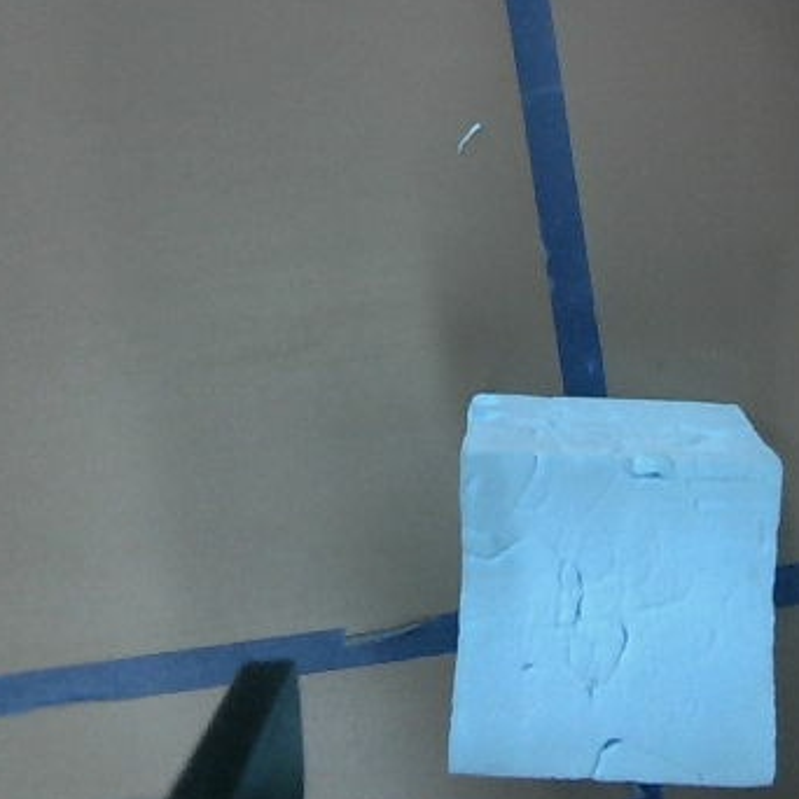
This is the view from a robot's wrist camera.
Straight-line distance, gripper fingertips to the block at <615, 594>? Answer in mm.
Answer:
32mm.
